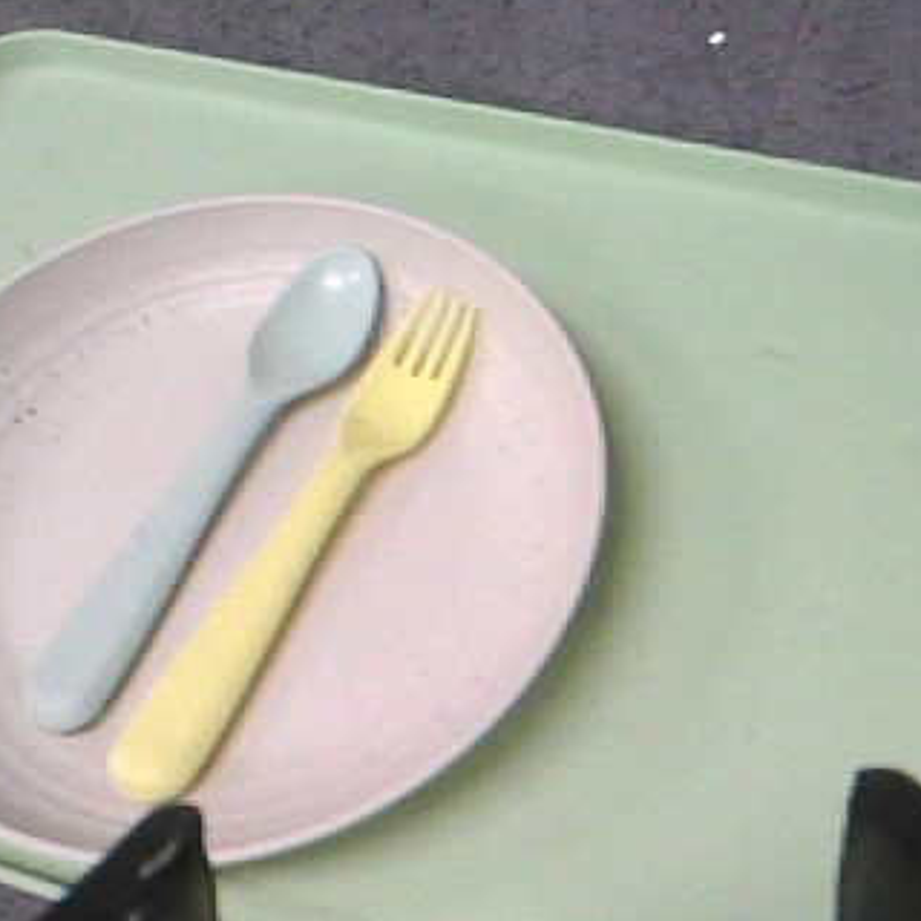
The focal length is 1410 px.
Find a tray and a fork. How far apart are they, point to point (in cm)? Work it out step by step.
Tray: at (838, 364), depth: about 39.5 cm
Fork: at (191, 709), depth: about 34.6 cm
Difference across the image: about 19.1 cm
Depth difference = 39.5 - 34.6 = 4.9 cm
Straight-line distance = sqrt(difference across the image^2 + depth difference^2) = sqrt(19.1^2 + 4.9^2) = 19.7 cm
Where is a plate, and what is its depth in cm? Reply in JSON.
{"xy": [50, 415], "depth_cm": 40.4}
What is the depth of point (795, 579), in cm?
36.1
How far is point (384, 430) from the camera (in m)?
0.389
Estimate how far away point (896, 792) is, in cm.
11.0
